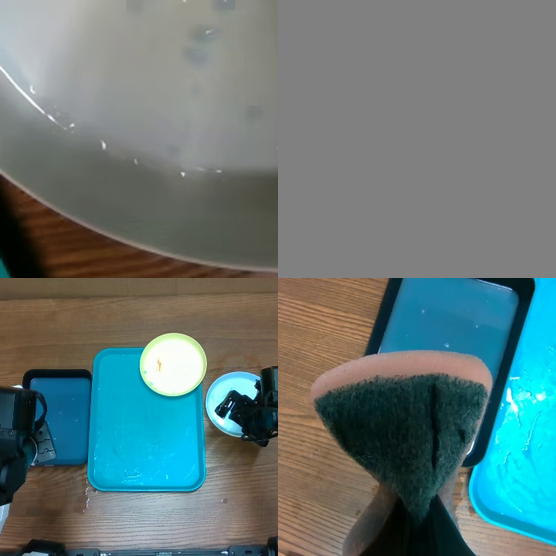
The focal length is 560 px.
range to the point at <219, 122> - 15 centimetres
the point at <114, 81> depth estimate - 15 centimetres
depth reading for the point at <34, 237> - 18 centimetres
